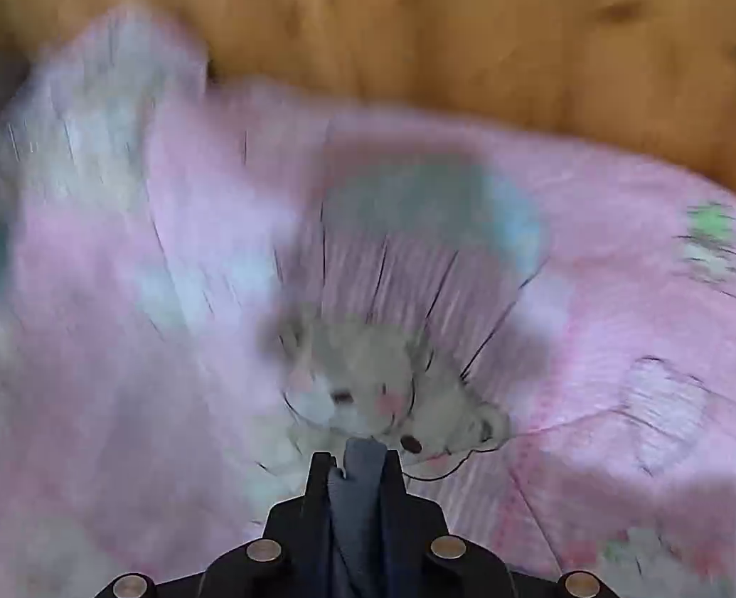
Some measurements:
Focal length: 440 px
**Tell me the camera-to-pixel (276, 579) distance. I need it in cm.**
6.5 cm

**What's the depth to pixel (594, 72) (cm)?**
17.2 cm

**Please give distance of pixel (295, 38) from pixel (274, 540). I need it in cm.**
24.6 cm

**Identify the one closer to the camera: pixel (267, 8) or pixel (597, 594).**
Pixel (597, 594)

